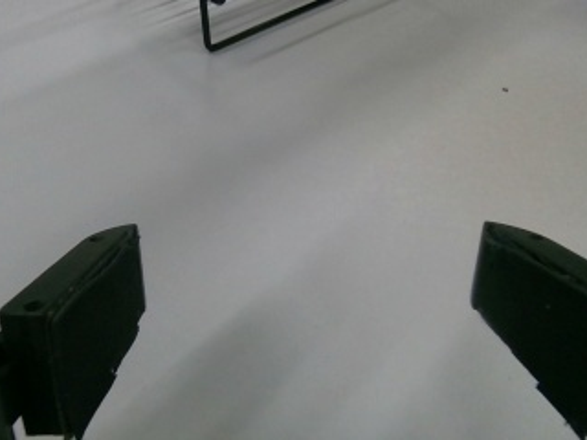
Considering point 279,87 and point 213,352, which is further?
point 279,87

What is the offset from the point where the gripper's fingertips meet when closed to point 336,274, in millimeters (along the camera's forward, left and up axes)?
(50, -15, -14)

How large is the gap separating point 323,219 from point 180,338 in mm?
79

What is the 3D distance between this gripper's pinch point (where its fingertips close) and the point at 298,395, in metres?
0.056

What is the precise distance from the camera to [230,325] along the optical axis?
14.6 cm

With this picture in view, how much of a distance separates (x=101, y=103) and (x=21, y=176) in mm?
60

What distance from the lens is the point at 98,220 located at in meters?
0.167

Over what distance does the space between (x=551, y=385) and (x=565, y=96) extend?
23.3 centimetres

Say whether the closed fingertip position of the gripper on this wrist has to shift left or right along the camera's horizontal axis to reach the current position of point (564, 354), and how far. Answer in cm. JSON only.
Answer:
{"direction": "right", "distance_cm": 4.7}

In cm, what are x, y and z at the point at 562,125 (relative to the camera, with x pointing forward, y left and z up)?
(23.4, -15.1, 5.3)

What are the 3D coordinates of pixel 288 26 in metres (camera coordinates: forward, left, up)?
(0.272, 0.004, 0.132)

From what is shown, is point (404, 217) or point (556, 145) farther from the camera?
point (556, 145)

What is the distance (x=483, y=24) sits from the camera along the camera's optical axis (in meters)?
0.294

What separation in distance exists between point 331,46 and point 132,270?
224 millimetres

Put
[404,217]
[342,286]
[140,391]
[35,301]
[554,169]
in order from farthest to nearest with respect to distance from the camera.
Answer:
[554,169], [404,217], [342,286], [140,391], [35,301]

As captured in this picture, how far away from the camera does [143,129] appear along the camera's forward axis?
20.2cm

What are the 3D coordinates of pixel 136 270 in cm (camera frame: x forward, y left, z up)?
(8.4, 3.4, -1.1)

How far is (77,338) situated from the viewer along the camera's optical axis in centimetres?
6.5

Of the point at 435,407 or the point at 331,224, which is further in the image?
the point at 331,224

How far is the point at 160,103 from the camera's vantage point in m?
0.214

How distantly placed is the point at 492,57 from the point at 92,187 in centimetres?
25.8

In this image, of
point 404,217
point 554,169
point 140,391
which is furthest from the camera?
point 554,169

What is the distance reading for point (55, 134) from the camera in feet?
0.636

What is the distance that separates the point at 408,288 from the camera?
0.534 ft

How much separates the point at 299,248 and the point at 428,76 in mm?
152

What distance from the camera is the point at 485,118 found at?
0.231 metres

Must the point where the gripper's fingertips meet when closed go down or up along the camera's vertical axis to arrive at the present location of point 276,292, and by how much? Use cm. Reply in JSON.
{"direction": "down", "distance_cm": 2.1}
